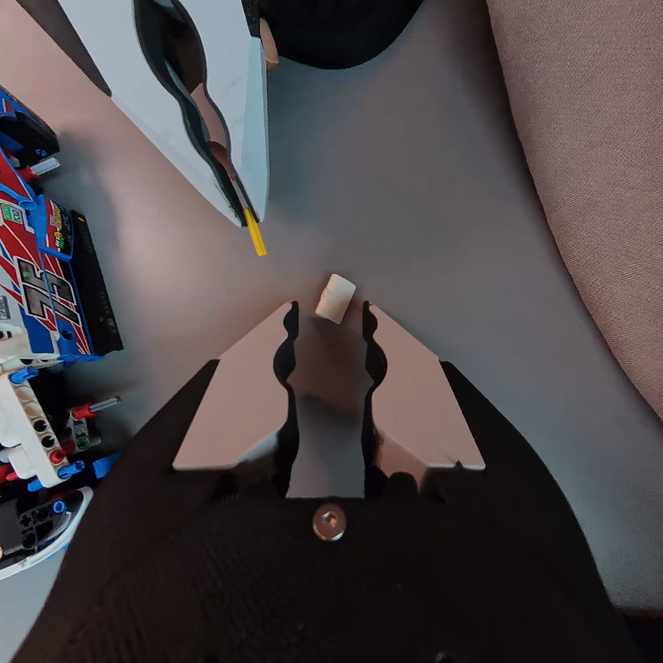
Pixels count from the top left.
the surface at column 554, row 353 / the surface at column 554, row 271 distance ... 44 millimeters
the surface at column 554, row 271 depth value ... 149 millimeters
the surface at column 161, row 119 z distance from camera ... 111 millimeters
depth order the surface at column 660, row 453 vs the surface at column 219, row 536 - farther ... The surface at column 660, row 453
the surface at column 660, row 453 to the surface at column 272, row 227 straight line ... 229 millimeters
